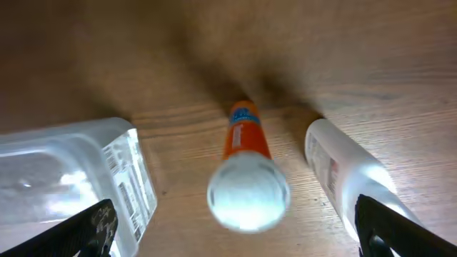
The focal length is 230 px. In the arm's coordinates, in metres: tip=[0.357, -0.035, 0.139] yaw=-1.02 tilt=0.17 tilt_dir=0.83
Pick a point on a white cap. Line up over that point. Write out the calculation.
White cap: pixel (248, 193)
Where the gripper would land: (227, 200)
Error right in the picture ~ 0.009 m
Error up in the picture ~ 0.004 m
Picture right, in the arm's axes = (cos(yaw), sin(yaw)) = (cos(-1.02), sin(-1.02)) = (0.523, -0.852)
Picture up, in the arm's axes = (-sin(yaw), cos(yaw)) = (0.852, 0.523)
Move = error right * picture right + error up * picture up = 0.009 * (0.523, -0.852) + 0.004 * (0.852, 0.523) = (0.008, -0.006) m
Target = tip + move = (0.357, -0.035) + (0.008, -0.006) = (0.365, -0.041) m
Distance to move = sqrt(0.008**2 + (-0.006)**2) = 0.010 m
Lined up to begin with (within 0.02 m)? 0.010 < 0.02, so yes
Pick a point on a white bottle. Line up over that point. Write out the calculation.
White bottle: pixel (351, 174)
Where the gripper would land: (227, 200)
Error right in the picture ~ 0.073 m
Error up in the picture ~ -0.004 m
Picture right, in the arm's axes = (cos(yaw), sin(yaw)) = (cos(-1.02), sin(-1.02)) = (0.523, -0.852)
Picture up, in the arm's axes = (-sin(yaw), cos(yaw)) = (0.852, 0.523)
Move = error right * picture right + error up * picture up = 0.073 * (0.523, -0.852) + (-0.004) * (0.852, 0.523) = (0.035, -0.064) m
Target = tip + move = (0.357, -0.035) + (0.035, -0.064) = (0.392, -0.099) m
Distance to move = sqrt(0.035**2 + (-0.064)**2) = 0.073 m
Lined up to begin with (within 0.02 m)? 0.073 >= 0.02, so no
